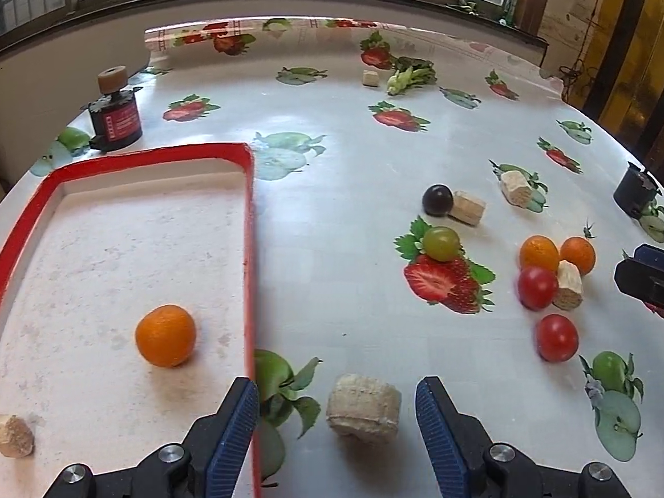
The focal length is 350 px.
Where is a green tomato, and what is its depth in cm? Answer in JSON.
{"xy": [440, 239], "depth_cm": 24.2}
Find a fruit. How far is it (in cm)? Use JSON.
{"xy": [165, 335], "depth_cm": 16.3}
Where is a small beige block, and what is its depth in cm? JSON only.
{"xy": [469, 209], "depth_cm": 27.2}
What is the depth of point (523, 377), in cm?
20.1
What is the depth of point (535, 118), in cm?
51.8
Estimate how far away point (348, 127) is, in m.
0.37
